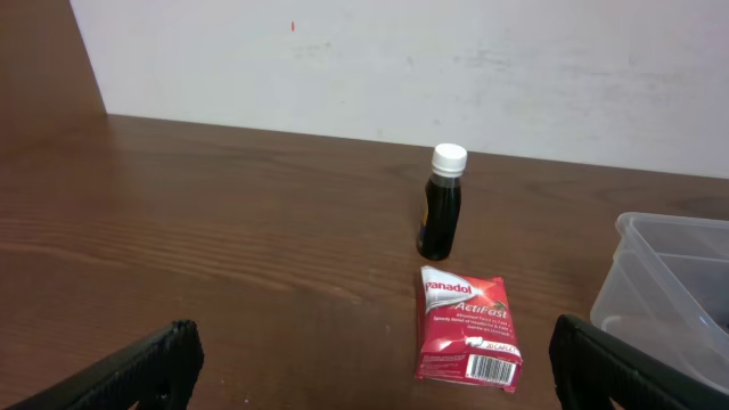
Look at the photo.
Is the claim 'the container seen at (662, 305) is not on the right side of the photo' correct? Return JSON.
=> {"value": "no"}
If the image were mistakenly rotated 180 degrees, which side of centre would the container seen at (662, 305) land on, right or left? Return JSON.
=> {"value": "left"}
